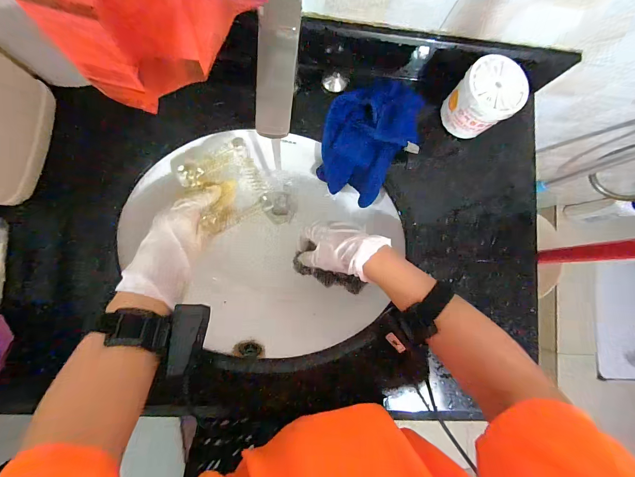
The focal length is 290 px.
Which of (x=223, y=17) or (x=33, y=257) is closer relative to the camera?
(x=223, y=17)

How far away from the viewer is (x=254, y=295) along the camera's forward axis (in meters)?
0.48

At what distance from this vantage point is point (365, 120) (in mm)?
406

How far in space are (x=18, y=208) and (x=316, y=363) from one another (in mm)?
416

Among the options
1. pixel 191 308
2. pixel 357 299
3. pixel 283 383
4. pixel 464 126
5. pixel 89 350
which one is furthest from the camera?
pixel 357 299

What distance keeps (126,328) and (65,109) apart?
0.30 meters

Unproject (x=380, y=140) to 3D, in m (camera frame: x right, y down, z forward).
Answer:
(0.086, -0.133, 0.404)

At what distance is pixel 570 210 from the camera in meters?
1.16

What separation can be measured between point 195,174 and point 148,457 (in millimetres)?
431

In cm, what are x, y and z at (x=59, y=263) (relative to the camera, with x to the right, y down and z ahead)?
(-34.7, 3.3, 39.6)

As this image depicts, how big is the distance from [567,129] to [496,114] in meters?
0.36

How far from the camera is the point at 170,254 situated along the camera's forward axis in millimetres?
330

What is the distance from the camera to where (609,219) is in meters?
1.05

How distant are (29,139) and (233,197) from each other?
23.9 cm

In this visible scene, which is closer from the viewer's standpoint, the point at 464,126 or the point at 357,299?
the point at 464,126

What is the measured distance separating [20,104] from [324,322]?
1.540ft

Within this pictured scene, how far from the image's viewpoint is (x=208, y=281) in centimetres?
45.8

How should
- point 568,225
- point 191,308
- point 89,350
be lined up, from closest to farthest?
1. point 89,350
2. point 191,308
3. point 568,225

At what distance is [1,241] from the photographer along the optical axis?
35.3 cm

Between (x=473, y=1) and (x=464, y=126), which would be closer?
(x=473, y=1)

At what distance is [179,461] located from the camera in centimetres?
46.0

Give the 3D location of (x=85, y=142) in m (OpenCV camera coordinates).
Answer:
(-0.316, -0.130, 0.401)

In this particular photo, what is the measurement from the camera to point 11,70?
0.31m
